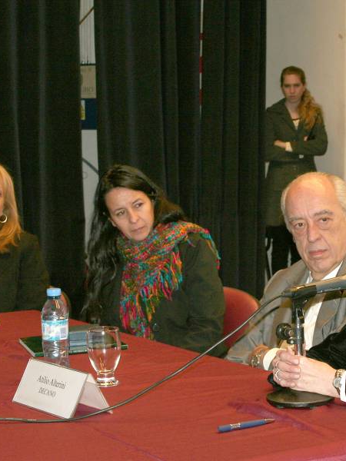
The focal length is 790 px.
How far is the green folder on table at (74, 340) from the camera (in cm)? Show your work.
Edge pixels: (27, 351), (124, 342)
Real size: about 30.5 cm
Size in pixels = sqrt((124 - 27)^2 + (351 - 342)^2) = 97 px
Distance from the camera = focal length * real size / size in pixels = 790 * 30.5 / 97 = 248.4 cm
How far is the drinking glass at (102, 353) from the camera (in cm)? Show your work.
Edge pixels: (103, 326), (106, 387)
Real size: about 15.8 cm
Size in pixels = sqrt((106 - 103)^2 + (387 - 326)^2) = 61 px
Distance from the camera = focal length * real size / size in pixels = 790 * 15.8 / 61 = 204.6 cm
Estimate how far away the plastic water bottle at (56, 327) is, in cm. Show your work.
Edge pixels: (55, 287), (55, 363)
Real size: about 22.4 cm
Size in pixels = 363 - 287 = 76 px
Distance from the camera = focal length * real size / size in pixels = 790 * 22.4 / 76 = 232.8 cm
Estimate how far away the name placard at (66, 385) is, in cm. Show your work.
Edge pixels: (19, 381), (109, 406)
Real size: about 20.7 cm
Size in pixels = sqrt((109 - 19)^2 + (406 - 381)^2) = 93 px
Distance from the camera = focal length * real size / size in pixels = 790 * 20.7 / 93 = 175.8 cm
